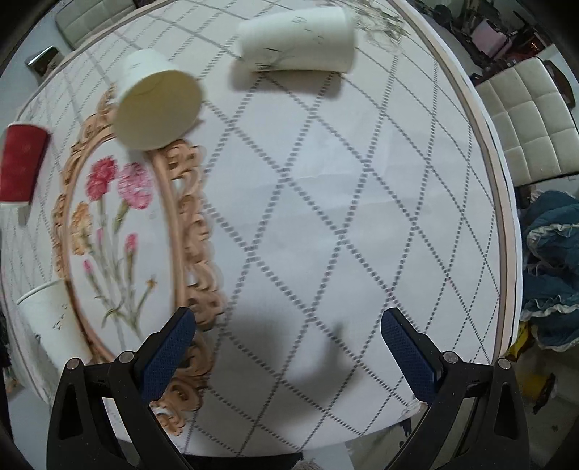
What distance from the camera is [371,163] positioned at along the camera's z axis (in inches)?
6.27

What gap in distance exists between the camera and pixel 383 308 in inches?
6.31

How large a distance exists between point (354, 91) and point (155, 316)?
25.7 cm

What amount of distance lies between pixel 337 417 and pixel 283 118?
266 millimetres

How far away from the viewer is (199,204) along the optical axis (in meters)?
0.153

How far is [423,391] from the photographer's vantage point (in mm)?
61

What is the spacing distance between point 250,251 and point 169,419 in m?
0.198

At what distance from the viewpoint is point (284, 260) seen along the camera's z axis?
15.6 centimetres

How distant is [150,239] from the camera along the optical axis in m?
0.151

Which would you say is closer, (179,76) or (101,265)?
(179,76)

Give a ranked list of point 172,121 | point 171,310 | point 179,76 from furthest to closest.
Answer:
point 171,310 → point 172,121 → point 179,76

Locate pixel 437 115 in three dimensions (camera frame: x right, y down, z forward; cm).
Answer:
(15.6, -13.6, 16.3)

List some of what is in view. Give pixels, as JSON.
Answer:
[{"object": "white padded chair", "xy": [525, 123]}]

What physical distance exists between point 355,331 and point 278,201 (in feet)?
0.377

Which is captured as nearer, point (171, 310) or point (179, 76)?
point (179, 76)

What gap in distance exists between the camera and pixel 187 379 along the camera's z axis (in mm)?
152

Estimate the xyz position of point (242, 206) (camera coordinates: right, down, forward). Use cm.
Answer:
(-3.2, -2.8, 15.5)

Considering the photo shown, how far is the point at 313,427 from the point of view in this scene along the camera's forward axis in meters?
0.159
